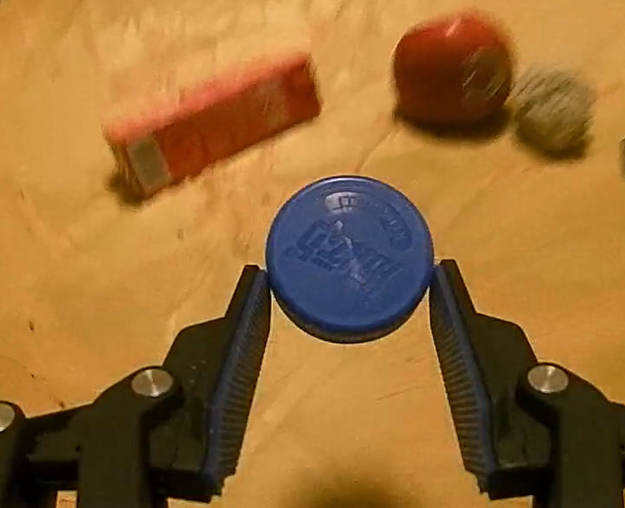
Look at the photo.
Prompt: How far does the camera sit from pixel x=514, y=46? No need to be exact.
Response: 42 cm, roughly.

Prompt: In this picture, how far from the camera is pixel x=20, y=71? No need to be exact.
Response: About 47 cm from the camera.

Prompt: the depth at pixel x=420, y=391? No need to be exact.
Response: It's 21 cm away.

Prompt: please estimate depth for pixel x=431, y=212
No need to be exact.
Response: Pixel x=431, y=212 sits about 28 cm away.

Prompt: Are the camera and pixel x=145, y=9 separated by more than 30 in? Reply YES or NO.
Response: NO.

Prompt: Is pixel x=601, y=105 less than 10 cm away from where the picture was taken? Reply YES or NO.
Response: NO.

